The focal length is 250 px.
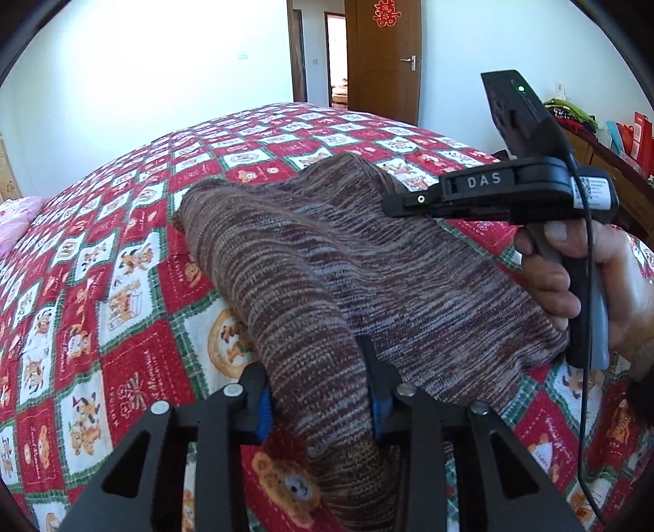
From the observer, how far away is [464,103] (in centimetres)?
139.0

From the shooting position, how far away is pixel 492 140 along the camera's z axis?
137.5 cm

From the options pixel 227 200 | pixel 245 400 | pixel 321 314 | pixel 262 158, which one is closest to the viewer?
pixel 245 400

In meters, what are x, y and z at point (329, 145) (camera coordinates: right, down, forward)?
(0.019, -0.251, 0.427)

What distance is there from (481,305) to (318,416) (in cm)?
13.0

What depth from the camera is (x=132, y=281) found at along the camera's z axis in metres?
0.201

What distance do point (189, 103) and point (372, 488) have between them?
88.89 inches

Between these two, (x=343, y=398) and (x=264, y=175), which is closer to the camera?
(x=343, y=398)

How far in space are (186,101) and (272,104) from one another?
108.9 centimetres

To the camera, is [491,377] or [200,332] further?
[200,332]

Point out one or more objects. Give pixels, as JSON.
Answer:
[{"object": "brown knit garment", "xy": [327, 262]}]

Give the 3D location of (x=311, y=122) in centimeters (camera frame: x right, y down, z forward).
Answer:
(-2.2, -42.9, 59.4)

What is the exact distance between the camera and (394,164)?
355 millimetres

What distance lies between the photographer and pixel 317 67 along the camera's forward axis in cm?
300.2

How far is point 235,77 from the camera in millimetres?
1480

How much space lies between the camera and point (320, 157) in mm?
377

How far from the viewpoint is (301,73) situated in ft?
9.712

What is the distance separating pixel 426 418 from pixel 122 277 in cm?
28.6
